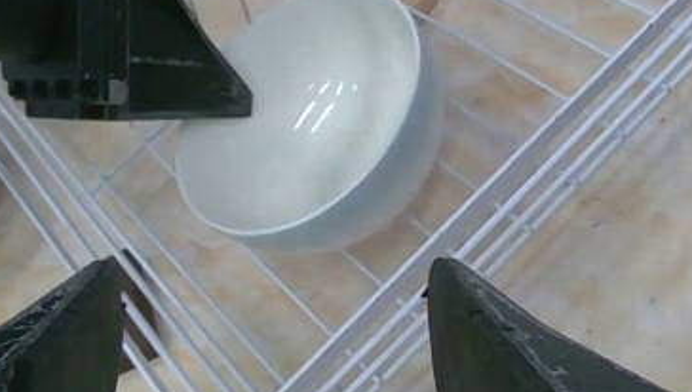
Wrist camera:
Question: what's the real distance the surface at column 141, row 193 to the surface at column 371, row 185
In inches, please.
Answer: roughly 8 inches

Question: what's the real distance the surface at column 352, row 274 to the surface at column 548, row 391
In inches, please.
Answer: roughly 12 inches

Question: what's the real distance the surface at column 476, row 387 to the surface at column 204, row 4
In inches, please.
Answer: roughly 18 inches

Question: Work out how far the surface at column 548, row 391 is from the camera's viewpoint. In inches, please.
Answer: roughly 4 inches

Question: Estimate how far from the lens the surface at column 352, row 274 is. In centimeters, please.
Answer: roughly 40 centimeters

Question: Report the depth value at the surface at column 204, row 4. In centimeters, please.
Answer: roughly 52 centimeters

